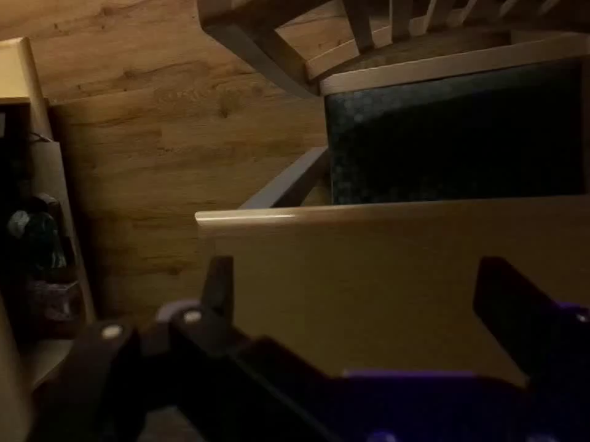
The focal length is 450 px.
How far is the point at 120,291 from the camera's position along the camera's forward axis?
57.92 inches

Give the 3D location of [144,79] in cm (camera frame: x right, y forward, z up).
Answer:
(-43.0, 126.3, 40.4)

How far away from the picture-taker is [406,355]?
0.523 m

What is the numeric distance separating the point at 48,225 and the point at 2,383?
0.417 meters

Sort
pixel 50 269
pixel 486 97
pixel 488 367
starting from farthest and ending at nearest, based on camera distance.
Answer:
1. pixel 50 269
2. pixel 486 97
3. pixel 488 367

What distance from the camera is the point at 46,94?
1.326m

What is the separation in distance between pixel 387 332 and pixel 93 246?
119.9 centimetres

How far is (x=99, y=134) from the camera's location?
1.331 meters

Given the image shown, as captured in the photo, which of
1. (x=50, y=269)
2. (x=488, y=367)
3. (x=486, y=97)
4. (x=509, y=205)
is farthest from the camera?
(x=50, y=269)

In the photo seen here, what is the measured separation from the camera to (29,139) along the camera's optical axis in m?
1.246

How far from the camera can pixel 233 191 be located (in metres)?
1.312

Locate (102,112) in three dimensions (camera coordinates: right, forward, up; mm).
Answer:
(-570, 1309, 324)

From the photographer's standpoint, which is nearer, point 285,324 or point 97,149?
point 285,324

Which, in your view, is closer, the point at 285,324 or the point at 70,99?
the point at 285,324

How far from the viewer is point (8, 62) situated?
1214 millimetres

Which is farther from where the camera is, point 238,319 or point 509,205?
point 238,319

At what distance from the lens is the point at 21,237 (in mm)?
1245

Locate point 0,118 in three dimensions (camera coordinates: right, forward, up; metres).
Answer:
(-0.810, 1.197, 0.282)

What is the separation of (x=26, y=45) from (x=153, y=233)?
24.91 inches

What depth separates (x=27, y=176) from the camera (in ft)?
4.172

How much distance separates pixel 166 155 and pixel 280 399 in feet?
4.298

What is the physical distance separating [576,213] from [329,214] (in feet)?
0.777

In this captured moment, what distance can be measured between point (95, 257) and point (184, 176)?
435 millimetres
